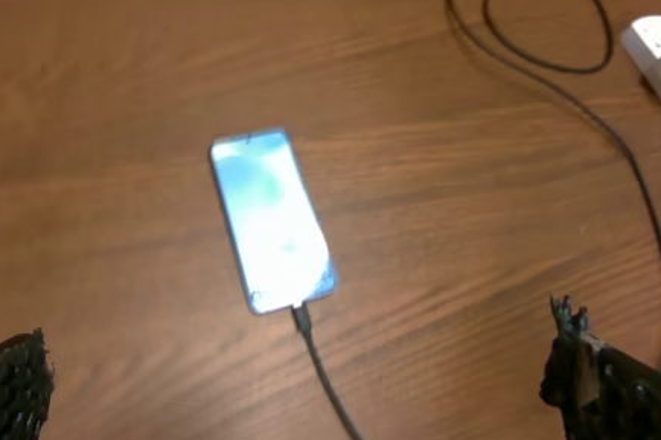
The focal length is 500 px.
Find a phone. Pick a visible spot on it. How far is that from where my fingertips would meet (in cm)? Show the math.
Where the fingertips would meet: pixel (281, 363), depth ≈ 9.5 cm
Phone: pixel (290, 277), depth ≈ 41.6 cm
Forward = object depth − fingertip depth = 41.6 − 9.5 = 32.1 cm
Right of the fingertips ≈ 0.4 cm
Down from the fingertips ≈ 4.1 cm
Distance = √(forward² + right² + down²) = √(32.1² + 0.4² + 4.1²) = 32.4 cm
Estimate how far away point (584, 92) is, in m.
0.55
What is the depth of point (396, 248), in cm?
44.4
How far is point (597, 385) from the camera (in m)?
0.09
